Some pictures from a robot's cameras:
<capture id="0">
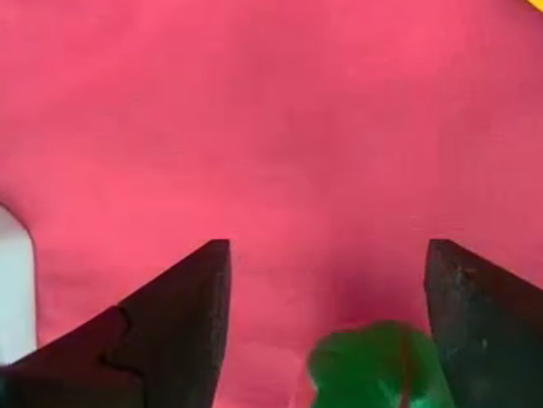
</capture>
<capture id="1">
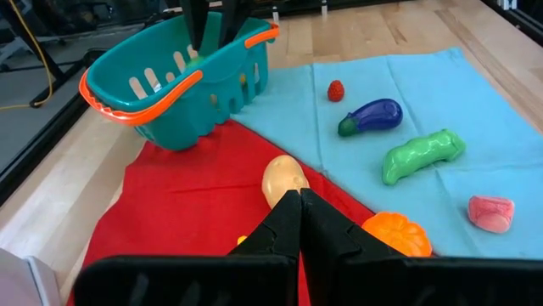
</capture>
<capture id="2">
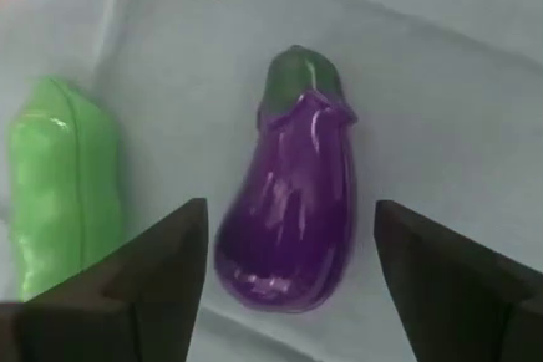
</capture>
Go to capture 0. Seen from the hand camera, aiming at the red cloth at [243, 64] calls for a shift up.
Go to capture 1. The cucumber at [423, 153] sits 25.8 centimetres from the camera.
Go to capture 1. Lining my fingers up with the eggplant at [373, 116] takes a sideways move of 10.0 centimetres right.
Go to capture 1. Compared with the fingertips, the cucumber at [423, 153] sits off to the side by 13.0 centimetres right.
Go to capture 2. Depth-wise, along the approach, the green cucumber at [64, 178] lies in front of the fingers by 1.0 centimetres.
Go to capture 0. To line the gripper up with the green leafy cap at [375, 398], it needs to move 0.7 centimetres right.
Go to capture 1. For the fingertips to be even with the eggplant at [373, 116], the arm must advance 20.6 centimetres.
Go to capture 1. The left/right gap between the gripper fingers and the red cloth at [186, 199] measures 10.1 centimetres left.
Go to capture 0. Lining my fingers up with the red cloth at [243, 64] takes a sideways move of 1.9 centimetres left.
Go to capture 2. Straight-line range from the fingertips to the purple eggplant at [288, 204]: 0.7 centimetres.
